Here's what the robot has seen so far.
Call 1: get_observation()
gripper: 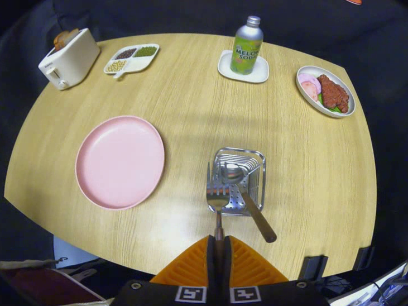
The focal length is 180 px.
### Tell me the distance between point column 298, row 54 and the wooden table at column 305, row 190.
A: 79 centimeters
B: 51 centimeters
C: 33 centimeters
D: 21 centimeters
B

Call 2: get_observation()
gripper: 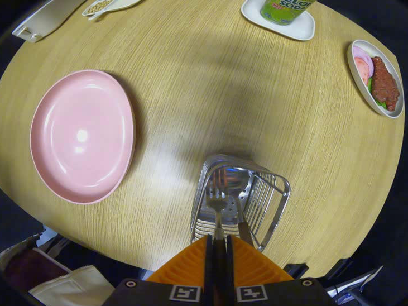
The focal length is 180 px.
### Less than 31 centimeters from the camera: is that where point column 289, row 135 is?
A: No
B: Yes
B

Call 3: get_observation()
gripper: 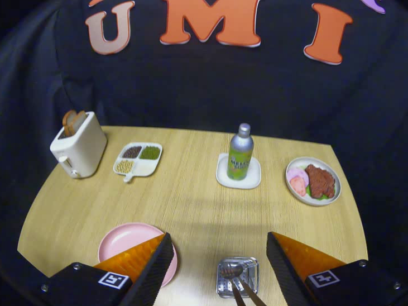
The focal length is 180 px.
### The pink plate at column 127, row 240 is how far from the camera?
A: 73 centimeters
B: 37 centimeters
B

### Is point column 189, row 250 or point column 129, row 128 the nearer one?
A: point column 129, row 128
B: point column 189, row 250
B

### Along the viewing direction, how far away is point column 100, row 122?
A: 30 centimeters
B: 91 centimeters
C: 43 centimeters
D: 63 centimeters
B

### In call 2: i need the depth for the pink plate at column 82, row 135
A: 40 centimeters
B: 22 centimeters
B

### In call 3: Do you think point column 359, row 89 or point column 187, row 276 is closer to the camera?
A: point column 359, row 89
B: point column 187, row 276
B

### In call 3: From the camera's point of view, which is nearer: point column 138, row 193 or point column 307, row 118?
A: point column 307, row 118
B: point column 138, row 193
B

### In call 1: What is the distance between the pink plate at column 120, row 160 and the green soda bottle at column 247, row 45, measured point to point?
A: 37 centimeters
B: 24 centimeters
A

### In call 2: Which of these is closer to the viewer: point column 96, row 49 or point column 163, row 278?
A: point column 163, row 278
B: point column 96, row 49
A

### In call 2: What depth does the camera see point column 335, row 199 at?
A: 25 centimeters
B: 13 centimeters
A

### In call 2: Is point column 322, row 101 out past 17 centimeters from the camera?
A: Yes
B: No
A

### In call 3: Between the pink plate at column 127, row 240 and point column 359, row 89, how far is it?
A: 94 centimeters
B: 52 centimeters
A

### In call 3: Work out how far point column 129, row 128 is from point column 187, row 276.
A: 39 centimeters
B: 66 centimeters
B

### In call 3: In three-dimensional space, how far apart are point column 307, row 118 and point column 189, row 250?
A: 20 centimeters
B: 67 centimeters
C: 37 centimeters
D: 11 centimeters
B

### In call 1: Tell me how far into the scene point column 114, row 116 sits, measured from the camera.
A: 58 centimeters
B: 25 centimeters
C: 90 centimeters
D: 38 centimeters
D

